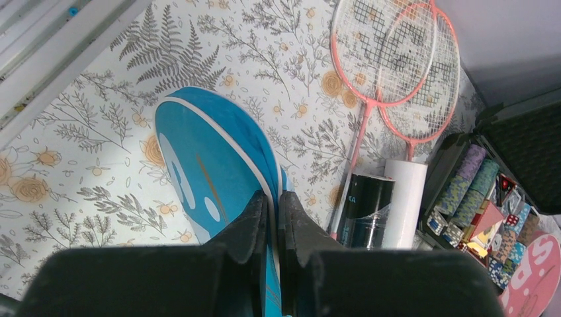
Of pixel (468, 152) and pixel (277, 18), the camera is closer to pixel (277, 18).
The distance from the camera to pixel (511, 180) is 55.5 centimetres.
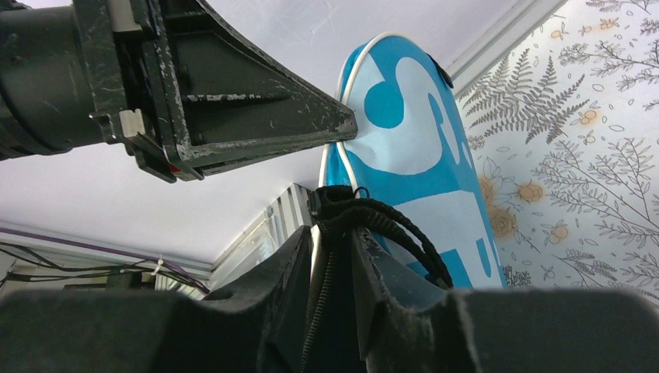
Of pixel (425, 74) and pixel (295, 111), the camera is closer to pixel (295, 111).
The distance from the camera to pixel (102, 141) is 14.7 centimetres.
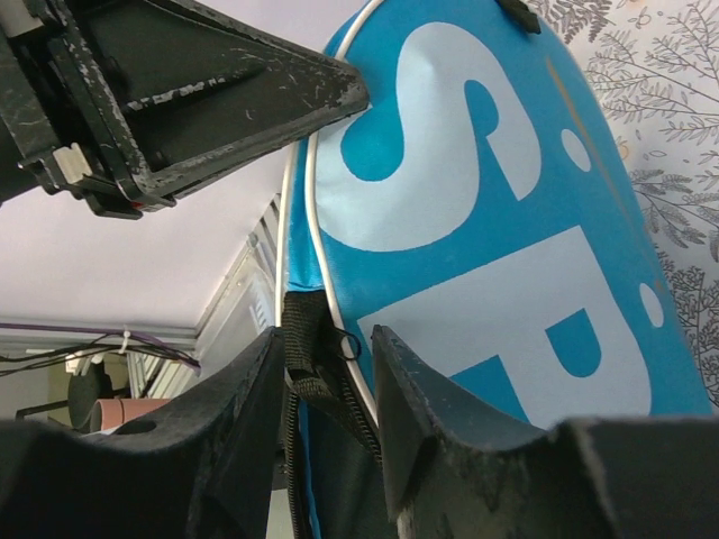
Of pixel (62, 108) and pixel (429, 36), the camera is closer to pixel (62, 108).
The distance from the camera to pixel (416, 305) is 15.5 centimetres.
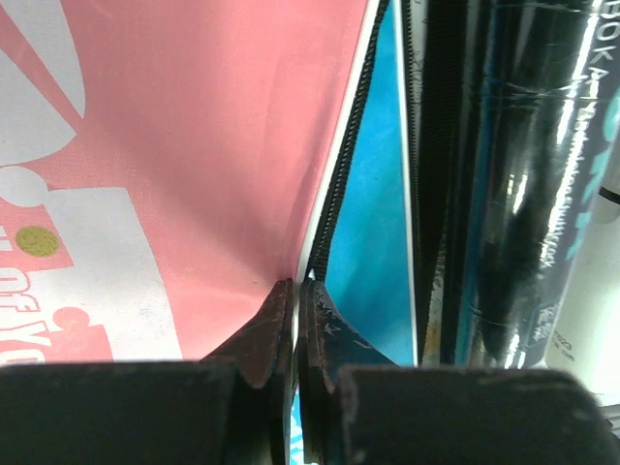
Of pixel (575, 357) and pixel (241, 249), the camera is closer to pixel (241, 249).
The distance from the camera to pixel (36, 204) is 14.4 centimetres.
